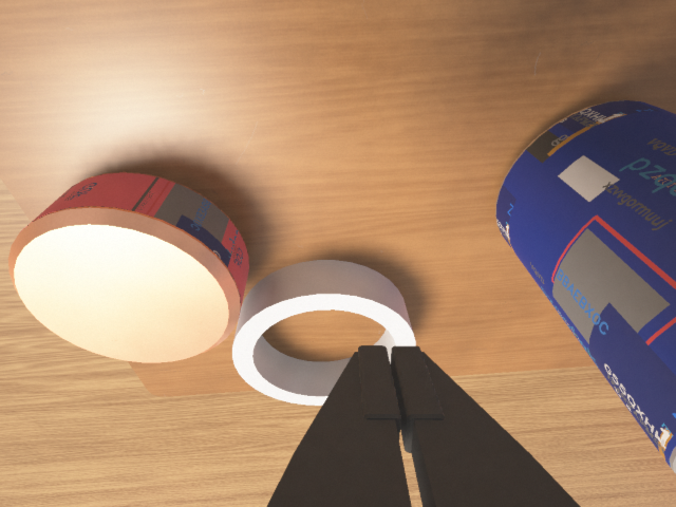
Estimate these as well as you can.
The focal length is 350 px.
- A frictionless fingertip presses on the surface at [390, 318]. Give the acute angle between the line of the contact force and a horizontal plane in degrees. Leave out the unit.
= 90
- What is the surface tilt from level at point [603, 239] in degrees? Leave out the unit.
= 90
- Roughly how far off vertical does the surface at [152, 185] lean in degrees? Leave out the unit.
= 0
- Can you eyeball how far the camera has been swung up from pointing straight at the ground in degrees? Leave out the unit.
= 39
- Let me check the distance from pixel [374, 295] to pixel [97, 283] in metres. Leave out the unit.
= 0.11
